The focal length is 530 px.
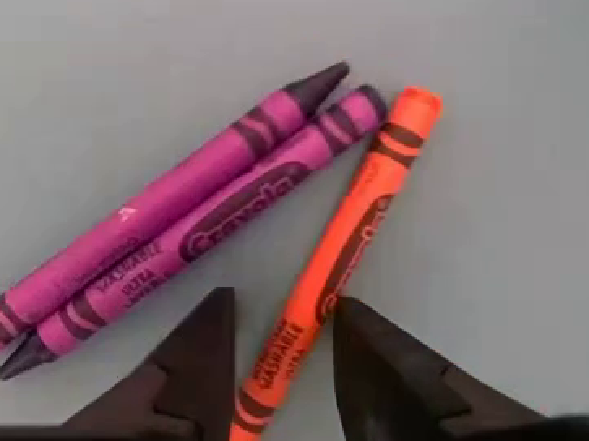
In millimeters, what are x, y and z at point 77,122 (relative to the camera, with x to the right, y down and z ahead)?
(-41, -18, 94)

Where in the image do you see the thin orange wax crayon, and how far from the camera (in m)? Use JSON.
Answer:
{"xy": [331, 266], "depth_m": 0.103}

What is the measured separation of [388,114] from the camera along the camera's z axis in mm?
105

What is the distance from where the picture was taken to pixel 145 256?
0.095m

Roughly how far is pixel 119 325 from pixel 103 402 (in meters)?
0.041

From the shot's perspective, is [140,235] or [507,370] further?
[507,370]

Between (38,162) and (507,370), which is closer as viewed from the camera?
(38,162)

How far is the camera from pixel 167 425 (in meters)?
0.057

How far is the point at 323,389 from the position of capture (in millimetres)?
111

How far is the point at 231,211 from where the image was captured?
96mm

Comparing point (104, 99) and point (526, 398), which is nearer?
point (104, 99)

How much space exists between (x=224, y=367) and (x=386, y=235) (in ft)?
0.136

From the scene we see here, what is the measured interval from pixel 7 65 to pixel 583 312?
0.125m

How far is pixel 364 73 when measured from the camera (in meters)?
0.103

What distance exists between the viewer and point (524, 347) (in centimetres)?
11.7

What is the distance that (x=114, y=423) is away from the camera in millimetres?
57

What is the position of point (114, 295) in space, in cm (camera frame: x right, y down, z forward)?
(-3.3, 1.4, 9.4)
